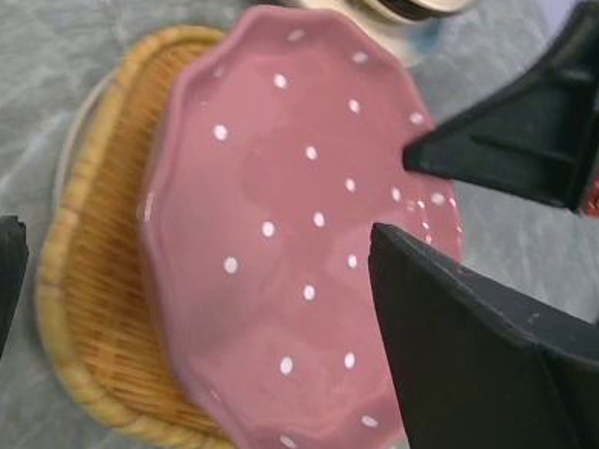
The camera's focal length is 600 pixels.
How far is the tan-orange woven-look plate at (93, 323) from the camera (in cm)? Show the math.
True size ≈ 16.0 cm
Edge pixels: (122, 62), (146, 440)
Size in the image = √((146 - 122)² + (440 - 62)²) = 379 px
Depth = focal length · true size / size in the image = 600 · 16.0 / 379 = 25.3 cm
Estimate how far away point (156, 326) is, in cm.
20.0
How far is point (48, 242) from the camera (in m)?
0.23
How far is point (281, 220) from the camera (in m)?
0.25
